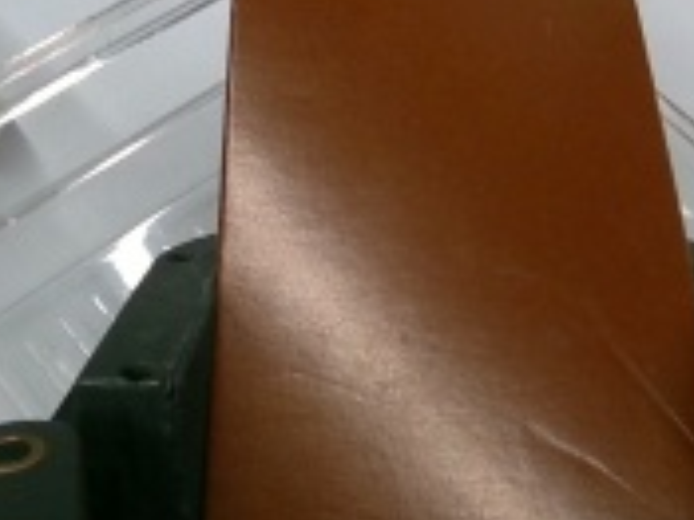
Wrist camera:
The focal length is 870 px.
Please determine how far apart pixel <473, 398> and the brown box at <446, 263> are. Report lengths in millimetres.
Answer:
14 millimeters
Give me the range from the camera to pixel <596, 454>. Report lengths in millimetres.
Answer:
76 millimeters
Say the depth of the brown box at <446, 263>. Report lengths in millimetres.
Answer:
84 millimeters
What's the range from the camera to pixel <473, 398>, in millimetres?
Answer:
78 millimeters
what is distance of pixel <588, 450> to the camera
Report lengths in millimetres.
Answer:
76 millimeters
